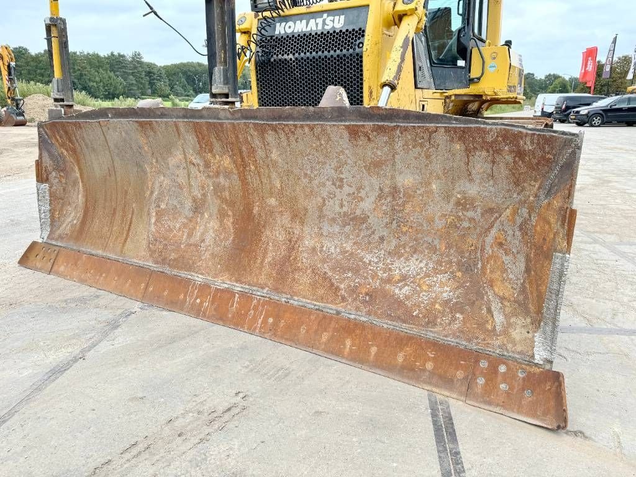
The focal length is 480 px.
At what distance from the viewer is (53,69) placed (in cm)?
379

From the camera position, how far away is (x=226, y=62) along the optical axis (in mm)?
3002

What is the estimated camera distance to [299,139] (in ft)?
8.11

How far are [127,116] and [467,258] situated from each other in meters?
2.21

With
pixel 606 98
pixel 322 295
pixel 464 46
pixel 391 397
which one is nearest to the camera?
pixel 391 397

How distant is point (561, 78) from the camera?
220 feet

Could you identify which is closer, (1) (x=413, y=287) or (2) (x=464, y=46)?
(1) (x=413, y=287)

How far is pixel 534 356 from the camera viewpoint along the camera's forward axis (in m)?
1.94

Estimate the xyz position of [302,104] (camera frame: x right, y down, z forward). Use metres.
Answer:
(-0.13, -1.08, 3.87)

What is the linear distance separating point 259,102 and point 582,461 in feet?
11.3

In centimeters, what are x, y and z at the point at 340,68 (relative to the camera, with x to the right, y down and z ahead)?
(17, -129, 363)

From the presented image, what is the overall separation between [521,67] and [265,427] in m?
6.46

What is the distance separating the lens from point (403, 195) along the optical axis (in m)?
2.30

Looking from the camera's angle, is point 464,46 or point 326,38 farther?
point 464,46

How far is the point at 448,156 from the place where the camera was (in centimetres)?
212

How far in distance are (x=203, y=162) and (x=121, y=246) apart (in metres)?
0.86

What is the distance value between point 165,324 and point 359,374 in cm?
119

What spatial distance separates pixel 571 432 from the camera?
6.18ft

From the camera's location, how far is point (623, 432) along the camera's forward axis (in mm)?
1889

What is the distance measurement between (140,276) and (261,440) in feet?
5.24

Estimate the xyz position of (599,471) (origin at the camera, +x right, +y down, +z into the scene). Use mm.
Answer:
(982, 815, 1678)

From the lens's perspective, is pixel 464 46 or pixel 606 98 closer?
pixel 464 46

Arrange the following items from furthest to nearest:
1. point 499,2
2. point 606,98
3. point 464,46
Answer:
point 606,98 > point 499,2 > point 464,46
